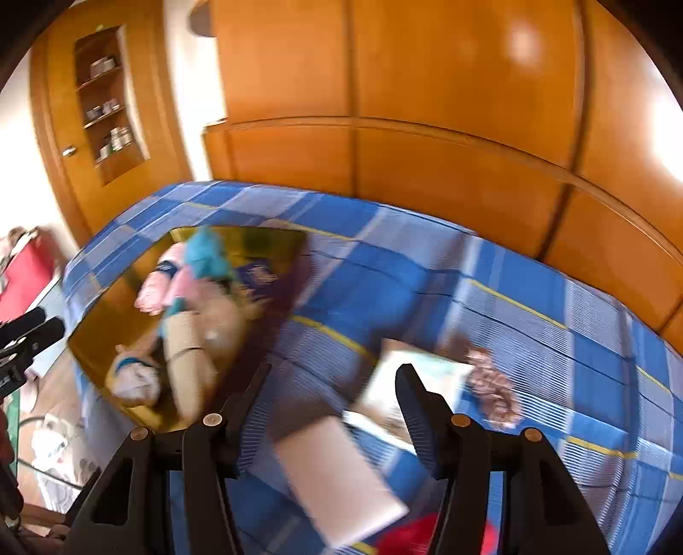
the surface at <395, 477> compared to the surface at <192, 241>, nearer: surface at <395, 477>
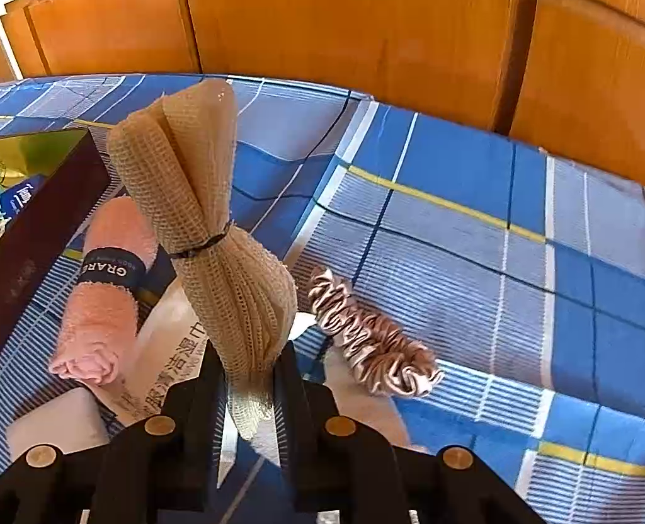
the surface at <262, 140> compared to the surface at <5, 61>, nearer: surface at <262, 140>
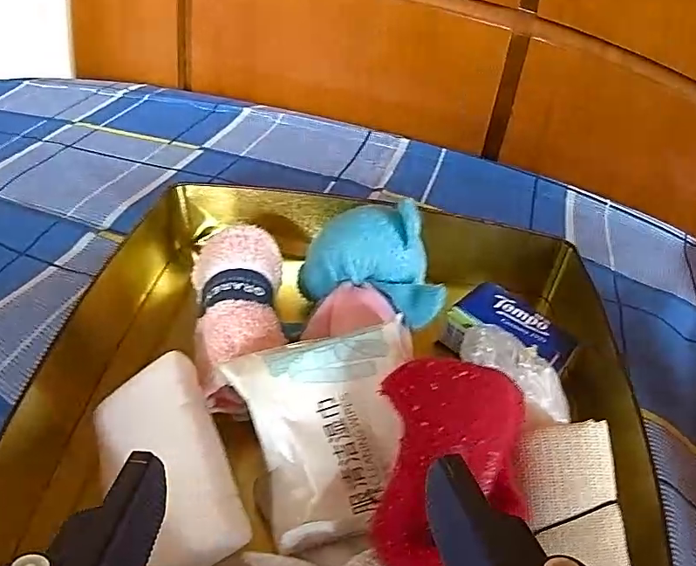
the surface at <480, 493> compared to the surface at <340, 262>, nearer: surface at <480, 493>
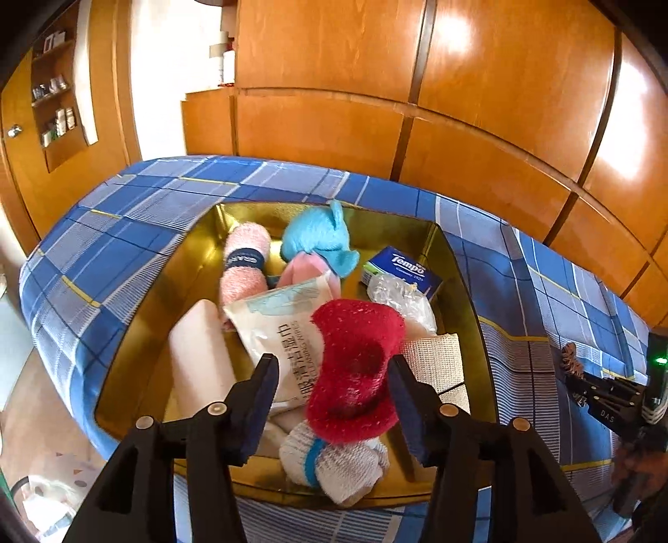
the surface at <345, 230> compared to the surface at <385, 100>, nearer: surface at <345, 230>
